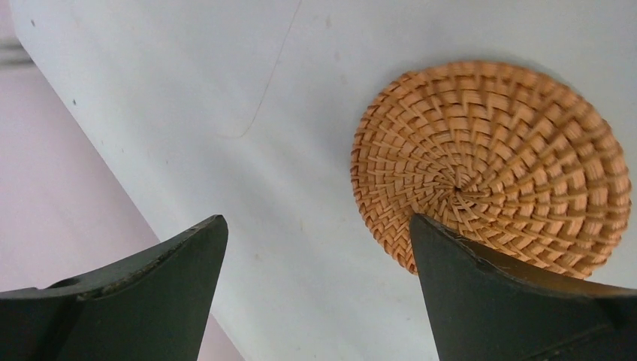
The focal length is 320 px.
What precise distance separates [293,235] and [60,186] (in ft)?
1.247

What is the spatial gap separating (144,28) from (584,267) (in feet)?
0.998

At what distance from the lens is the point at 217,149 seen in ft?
0.806

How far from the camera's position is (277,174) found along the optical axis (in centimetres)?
21.4

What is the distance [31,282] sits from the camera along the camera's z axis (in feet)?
1.179

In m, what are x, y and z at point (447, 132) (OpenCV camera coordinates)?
(0.051, -0.019, 0.131)

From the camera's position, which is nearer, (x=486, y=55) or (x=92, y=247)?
(x=486, y=55)

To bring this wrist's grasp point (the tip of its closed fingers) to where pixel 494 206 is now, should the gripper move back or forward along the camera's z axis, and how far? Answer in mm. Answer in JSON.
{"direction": "back", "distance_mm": 20}

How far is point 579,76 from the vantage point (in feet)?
0.337

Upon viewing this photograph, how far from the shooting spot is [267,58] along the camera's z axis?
7.13 inches

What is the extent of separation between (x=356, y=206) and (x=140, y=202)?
12.49 inches

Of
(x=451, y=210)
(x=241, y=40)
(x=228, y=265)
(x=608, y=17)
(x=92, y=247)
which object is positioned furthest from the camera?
(x=92, y=247)

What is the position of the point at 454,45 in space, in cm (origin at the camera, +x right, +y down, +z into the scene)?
(5.0, -5.1, 12.1)

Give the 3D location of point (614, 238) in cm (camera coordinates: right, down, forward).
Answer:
(10.1, 2.0, 11.0)

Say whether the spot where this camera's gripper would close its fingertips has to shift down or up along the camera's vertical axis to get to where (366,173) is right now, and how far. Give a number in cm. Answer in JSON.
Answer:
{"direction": "up", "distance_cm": 2.3}

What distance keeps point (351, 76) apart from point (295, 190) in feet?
0.276

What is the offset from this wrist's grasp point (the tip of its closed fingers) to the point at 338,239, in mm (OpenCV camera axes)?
(12, 17, 52)

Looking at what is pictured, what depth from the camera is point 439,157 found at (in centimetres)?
13.7

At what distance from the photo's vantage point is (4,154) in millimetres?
411

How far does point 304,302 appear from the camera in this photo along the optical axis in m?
0.252

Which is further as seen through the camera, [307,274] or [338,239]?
[307,274]

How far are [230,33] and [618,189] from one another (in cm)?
19.7

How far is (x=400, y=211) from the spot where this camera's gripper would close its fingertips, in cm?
4.2

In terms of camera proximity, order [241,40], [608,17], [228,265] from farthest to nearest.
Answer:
[228,265], [241,40], [608,17]

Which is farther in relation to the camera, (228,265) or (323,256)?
(228,265)

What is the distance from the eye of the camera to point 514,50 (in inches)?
4.35

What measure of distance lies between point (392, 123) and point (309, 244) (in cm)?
11.0
